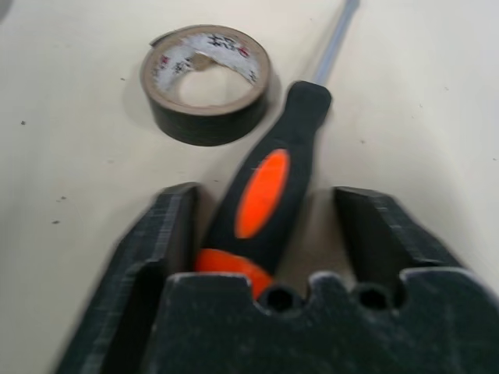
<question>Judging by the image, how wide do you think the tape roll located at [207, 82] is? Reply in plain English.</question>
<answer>Looks like 44 mm.</answer>
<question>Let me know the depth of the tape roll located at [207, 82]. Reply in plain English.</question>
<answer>The tape roll located at [207, 82] sits about 132 mm away.</answer>
